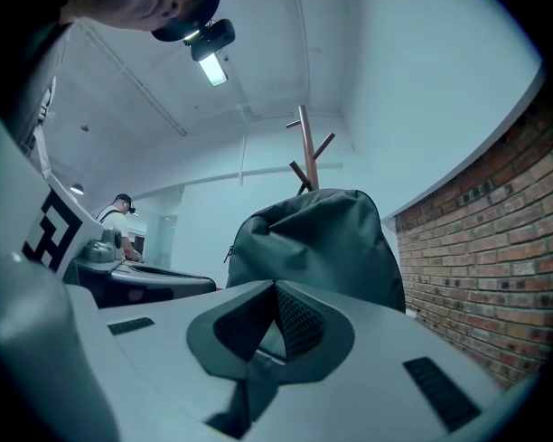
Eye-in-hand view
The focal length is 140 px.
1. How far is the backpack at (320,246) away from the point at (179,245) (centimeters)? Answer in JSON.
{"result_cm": 206}
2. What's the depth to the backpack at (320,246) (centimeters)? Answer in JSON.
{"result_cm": 20}
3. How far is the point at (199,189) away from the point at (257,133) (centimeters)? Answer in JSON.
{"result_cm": 118}
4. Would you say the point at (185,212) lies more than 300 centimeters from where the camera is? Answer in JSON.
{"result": false}
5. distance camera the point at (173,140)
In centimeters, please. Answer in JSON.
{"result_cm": 232}
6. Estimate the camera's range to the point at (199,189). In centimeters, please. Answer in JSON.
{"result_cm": 180}
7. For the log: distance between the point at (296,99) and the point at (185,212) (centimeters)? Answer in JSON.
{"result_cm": 231}
